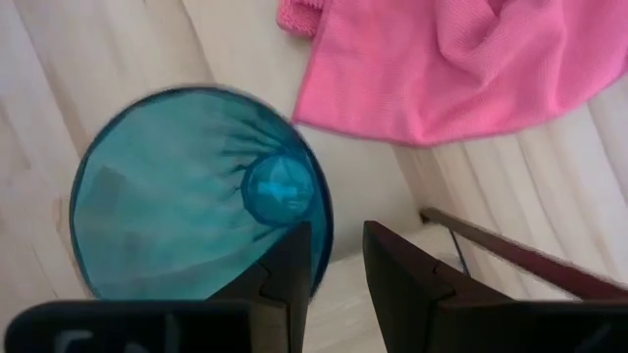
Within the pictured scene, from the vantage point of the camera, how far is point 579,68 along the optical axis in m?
0.227

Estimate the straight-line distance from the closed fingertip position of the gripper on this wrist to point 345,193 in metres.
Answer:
0.150

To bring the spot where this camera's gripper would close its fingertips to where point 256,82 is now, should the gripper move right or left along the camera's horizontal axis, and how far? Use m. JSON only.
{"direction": "left", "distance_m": 0.056}

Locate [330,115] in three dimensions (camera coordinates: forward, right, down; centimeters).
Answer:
(25.2, 1.5, -5.1)

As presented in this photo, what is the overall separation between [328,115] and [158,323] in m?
0.228

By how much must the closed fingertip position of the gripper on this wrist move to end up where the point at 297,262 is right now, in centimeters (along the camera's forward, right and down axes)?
(-3.4, -1.4, 0.1)

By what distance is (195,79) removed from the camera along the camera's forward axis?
0.867 feet

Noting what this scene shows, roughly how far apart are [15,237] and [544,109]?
454 mm

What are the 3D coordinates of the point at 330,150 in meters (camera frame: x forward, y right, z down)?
(0.258, 0.015, -0.023)

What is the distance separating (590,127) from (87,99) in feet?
1.346

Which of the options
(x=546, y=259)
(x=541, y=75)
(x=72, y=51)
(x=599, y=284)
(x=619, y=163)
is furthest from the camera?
(x=72, y=51)

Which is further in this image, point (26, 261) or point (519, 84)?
point (26, 261)

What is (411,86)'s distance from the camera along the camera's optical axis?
236 mm

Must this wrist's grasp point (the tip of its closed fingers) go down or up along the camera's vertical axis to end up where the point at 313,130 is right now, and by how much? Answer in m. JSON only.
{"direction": "up", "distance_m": 0.058}

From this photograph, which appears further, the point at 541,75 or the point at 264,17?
the point at 264,17

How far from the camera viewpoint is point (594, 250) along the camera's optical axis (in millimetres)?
246

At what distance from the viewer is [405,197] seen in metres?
0.255

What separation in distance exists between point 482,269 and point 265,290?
0.806 ft

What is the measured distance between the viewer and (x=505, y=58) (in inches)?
8.27

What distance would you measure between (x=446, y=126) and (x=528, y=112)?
0.196 feet

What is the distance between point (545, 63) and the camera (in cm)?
21.7

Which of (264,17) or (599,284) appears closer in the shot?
(599,284)

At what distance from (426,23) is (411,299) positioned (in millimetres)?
223

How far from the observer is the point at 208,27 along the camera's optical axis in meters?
0.262

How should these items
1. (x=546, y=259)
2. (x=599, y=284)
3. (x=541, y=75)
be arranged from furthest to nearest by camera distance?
(x=541, y=75)
(x=546, y=259)
(x=599, y=284)

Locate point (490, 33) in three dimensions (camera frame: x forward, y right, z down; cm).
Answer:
(21.0, 11.9, -9.7)

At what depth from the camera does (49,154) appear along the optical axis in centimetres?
27.8
